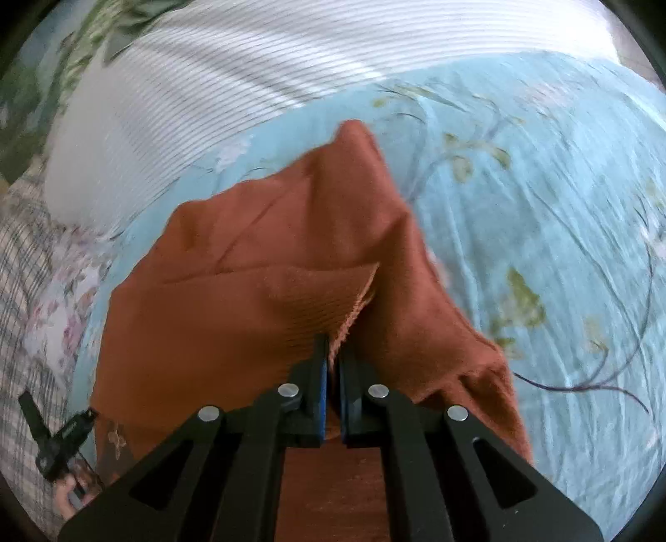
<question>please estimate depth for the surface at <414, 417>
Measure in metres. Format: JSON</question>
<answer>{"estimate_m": 0.061}</answer>
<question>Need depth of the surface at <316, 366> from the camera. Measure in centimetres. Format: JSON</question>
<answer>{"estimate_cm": 8.7}</answer>
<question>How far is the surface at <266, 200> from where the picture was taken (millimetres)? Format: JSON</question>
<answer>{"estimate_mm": 208}</answer>
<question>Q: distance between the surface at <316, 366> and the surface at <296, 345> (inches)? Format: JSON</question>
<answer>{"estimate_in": 1.5}</answer>
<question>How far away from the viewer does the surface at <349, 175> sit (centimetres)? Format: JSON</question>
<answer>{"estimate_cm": 16.8}</answer>
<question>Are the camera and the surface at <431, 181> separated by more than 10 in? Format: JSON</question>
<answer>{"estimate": false}</answer>
